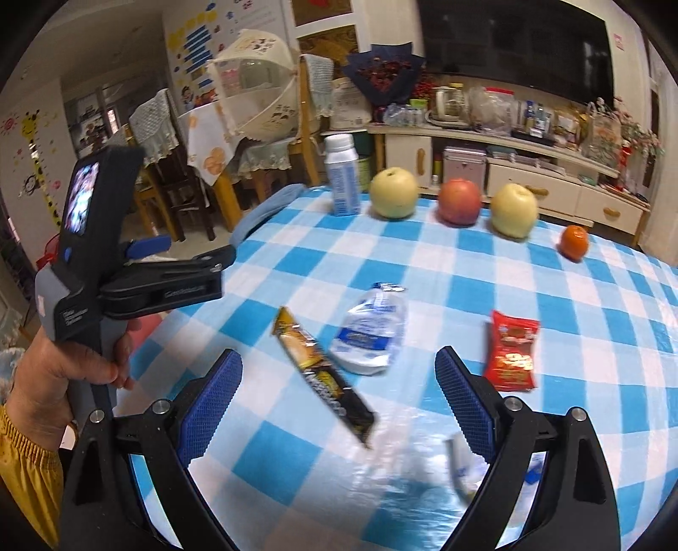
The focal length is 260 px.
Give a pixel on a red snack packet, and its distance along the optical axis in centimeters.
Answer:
(511, 349), 17.8 centimeters

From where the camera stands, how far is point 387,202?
0.380 metres

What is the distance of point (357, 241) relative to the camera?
0.369m

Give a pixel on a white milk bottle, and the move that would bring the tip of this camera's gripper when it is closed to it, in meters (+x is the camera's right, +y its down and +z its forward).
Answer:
[342,173], offset (0.001, -0.202, 0.253)

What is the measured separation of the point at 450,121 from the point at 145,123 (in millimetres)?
1586

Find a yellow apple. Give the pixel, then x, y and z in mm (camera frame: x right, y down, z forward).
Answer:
[393,193], at (78, -130, 370)

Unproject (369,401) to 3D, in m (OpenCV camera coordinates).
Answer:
(0.023, 0.097, 0.193)

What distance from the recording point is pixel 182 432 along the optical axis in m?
0.058

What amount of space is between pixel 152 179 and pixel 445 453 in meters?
1.792

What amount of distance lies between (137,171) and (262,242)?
0.962 ft

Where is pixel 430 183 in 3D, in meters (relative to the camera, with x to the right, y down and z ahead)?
(0.479, -0.517, 1.271)

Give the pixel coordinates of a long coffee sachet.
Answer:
(323, 377)

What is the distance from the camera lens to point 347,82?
122.6 cm

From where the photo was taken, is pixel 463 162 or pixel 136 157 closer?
pixel 136 157

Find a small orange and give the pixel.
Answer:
(573,241)

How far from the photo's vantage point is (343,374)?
21.6cm

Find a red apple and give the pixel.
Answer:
(459, 201)

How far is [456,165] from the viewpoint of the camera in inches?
43.58

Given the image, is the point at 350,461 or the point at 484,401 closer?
the point at 484,401

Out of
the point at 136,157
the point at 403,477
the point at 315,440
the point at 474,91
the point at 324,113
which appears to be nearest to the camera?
the point at 136,157

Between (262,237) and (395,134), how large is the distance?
1094mm

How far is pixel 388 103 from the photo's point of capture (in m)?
1.133

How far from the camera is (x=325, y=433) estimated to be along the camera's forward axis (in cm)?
17.6
